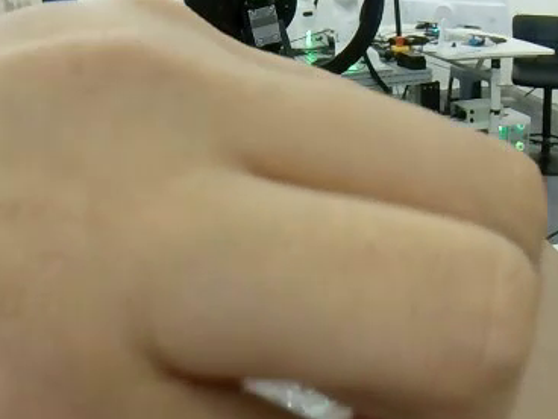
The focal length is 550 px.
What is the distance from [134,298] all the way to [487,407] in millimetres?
51

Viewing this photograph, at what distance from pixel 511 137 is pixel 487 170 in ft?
8.879

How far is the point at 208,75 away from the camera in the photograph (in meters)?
0.070

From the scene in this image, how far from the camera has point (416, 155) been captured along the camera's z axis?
73 mm

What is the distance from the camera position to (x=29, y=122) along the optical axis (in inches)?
2.61

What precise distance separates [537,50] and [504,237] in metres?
2.493

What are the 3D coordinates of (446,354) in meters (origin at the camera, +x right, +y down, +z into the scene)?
(0.022, 0.019, 0.068)

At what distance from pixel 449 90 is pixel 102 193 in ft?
12.659

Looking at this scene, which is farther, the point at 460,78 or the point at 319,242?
the point at 460,78

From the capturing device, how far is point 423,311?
0.068m

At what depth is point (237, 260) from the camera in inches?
2.56

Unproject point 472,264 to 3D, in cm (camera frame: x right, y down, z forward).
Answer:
(2.6, 0.7, 7.0)

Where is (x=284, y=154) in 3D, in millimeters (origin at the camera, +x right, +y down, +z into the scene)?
(1, -7, 70)

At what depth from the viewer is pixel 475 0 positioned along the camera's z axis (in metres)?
2.036

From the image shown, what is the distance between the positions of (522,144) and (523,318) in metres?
2.807

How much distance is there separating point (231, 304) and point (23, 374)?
29mm

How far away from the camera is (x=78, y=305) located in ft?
0.213

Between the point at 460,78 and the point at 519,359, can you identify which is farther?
the point at 460,78

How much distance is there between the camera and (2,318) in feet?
0.206

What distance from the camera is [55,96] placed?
0.067m
